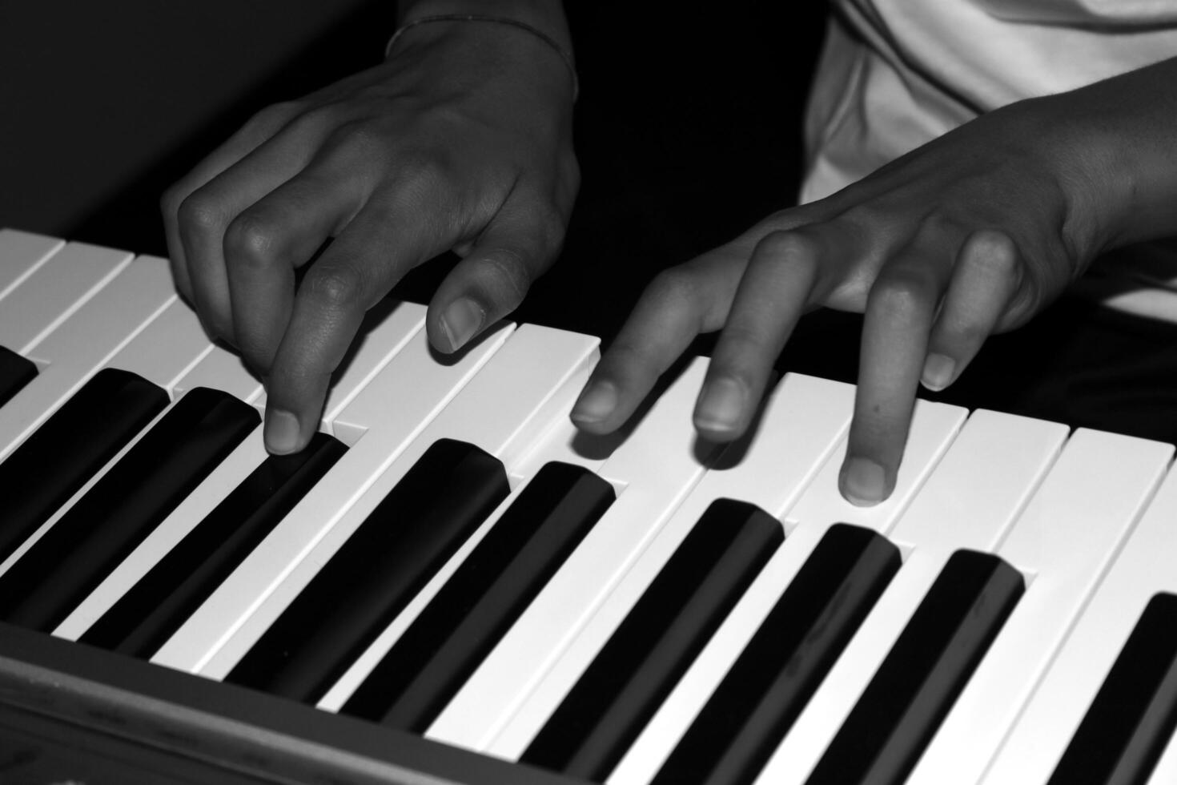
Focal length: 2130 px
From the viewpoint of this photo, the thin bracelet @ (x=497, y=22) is 25 inches away.
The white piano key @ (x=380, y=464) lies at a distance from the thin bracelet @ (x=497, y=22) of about 8 inches.
